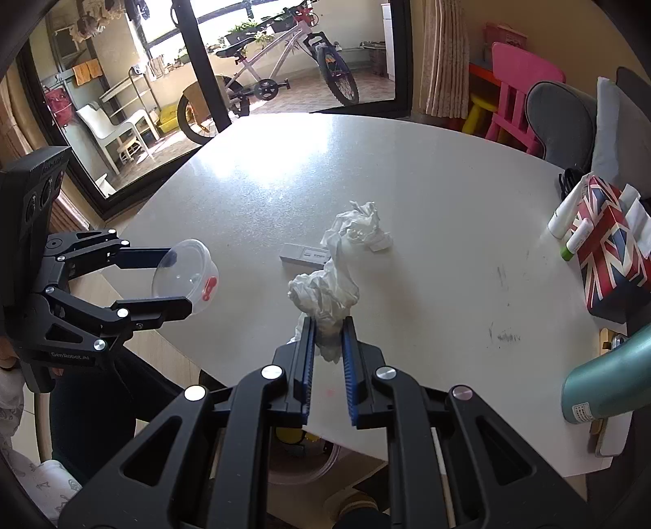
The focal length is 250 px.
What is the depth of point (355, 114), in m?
1.305
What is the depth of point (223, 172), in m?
0.422
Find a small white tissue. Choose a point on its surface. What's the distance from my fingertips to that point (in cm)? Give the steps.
Where the fingertips would meet: at (328, 332), depth ≈ 12.9 cm
Small white tissue: at (326, 294), depth ≈ 11.4 cm
Forward = object depth - fingertip depth = 11.4 - 12.9 = -1.5 cm
Right of the fingertips ≈ -0.1 cm
Down from the fingertips ≈ -2.2 cm
Straight-line distance = sqrt(forward^2 + right^2 + down^2) = sqrt((-1.5)^2 + (-0.1)^2 + (-2.2)^2) = 2.7 cm
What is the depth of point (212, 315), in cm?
25.5
